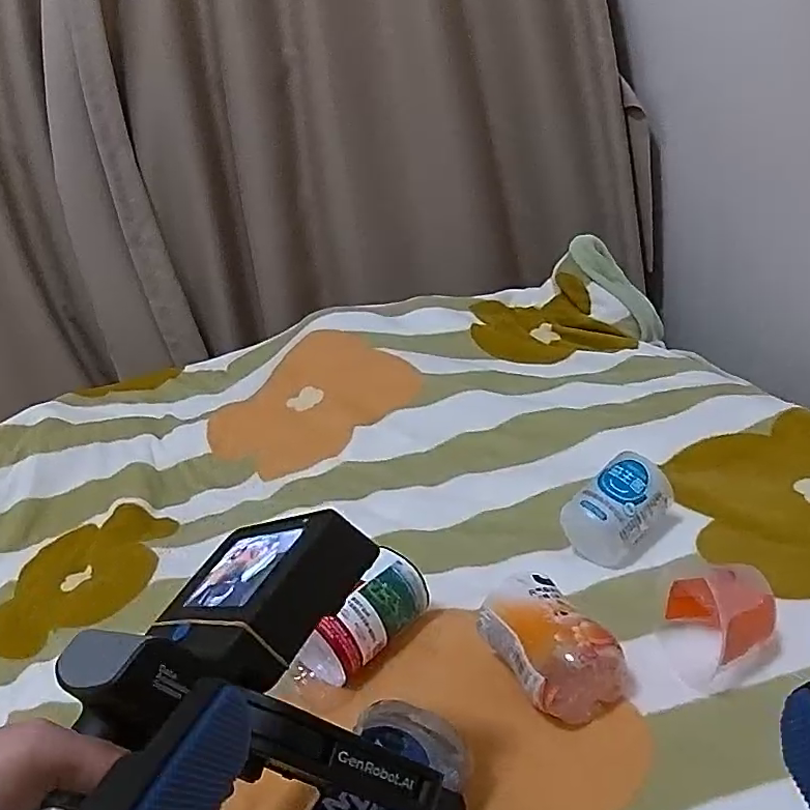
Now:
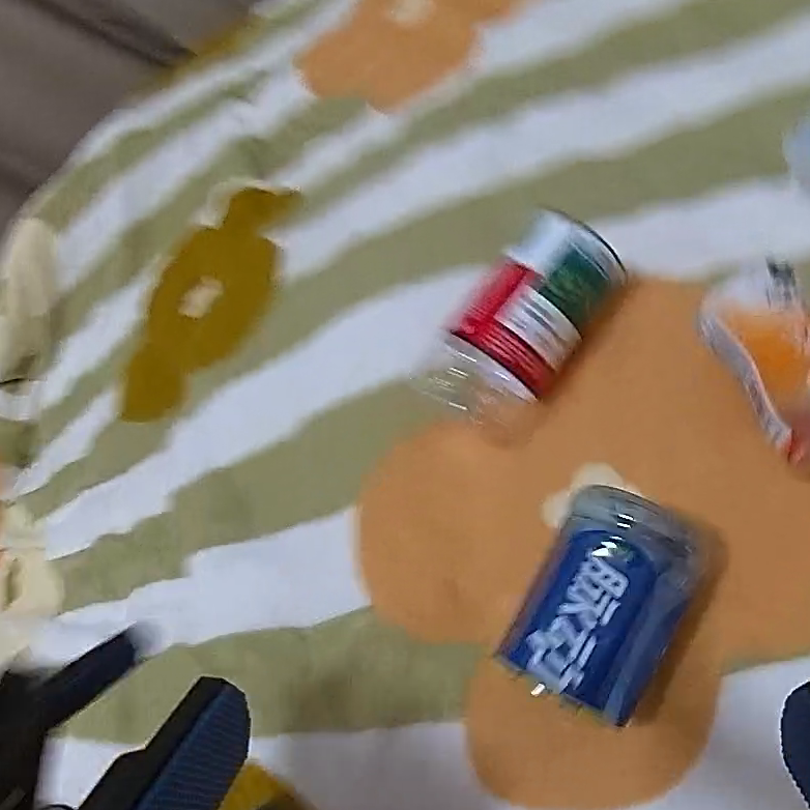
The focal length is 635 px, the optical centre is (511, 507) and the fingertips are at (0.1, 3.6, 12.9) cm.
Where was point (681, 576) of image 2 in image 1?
[456, 773]
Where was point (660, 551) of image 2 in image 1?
[439, 749]
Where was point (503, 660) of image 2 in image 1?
out of view
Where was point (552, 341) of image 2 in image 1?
[365, 632]
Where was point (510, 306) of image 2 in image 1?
[338, 603]
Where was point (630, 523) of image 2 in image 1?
[414, 734]
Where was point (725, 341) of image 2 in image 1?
[496, 626]
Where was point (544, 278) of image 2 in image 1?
[366, 582]
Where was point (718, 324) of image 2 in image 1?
[491, 614]
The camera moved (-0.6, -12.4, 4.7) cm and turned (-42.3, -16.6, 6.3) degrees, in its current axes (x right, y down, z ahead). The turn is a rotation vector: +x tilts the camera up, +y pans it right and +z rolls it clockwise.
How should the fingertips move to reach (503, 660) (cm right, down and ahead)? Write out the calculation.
In image 1: out of view, so can't triangulate
Depth by eye: about 23.9 cm
Right of the camera = (x - centre x) * depth / focal length = (503 - 511) * 23.9 / 635 = -0.3 cm
Down from the camera = (y - centre y) * depth / focal length = (660 - 507) * 23.9 / 635 = 5.8 cm
Offset = (right, down, depth) - fingertips = (-0.3, 5.8, 23.9) - (0.1, 3.6, 12.9) = (-0.4, 2.2, 11.0) cm
If I closed now, would that point be between the fingertips? no
